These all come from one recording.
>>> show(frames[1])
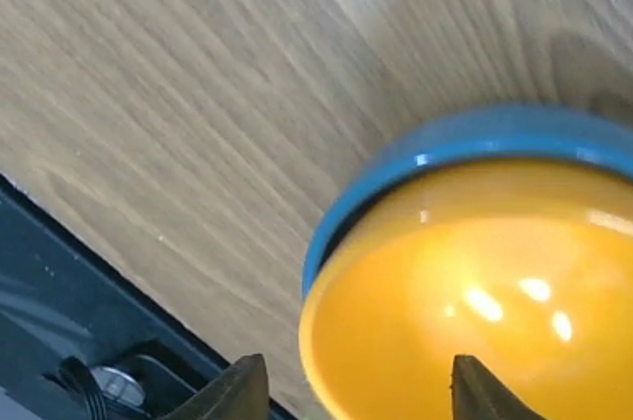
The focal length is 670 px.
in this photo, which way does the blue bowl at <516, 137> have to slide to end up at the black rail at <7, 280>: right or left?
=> Left
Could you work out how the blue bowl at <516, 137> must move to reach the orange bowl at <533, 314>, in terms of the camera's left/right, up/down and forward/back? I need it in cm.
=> Right by 1.9 cm, then down by 4.2 cm, then forward by 6.8 cm
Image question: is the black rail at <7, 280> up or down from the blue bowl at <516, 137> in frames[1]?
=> Down
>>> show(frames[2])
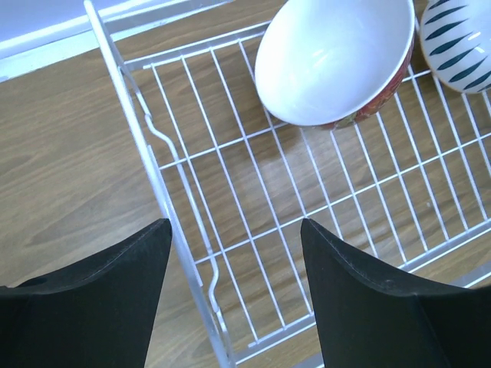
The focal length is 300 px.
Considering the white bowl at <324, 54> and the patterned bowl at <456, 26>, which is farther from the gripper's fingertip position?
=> The patterned bowl
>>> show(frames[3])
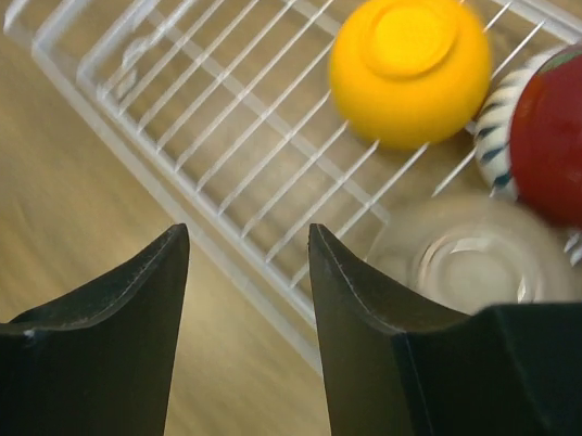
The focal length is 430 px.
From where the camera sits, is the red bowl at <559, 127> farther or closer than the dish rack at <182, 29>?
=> Closer
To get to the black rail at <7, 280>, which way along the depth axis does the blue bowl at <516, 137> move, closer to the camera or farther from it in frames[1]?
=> Farther
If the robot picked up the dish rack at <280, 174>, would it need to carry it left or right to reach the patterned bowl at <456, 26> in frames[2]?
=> Right
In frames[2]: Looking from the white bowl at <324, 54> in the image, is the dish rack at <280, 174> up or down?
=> Down
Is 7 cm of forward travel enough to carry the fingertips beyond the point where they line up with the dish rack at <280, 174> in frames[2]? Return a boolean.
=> False
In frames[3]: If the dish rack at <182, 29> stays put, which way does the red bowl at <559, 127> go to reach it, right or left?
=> Left
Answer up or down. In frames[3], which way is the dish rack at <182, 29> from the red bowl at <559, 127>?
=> Up
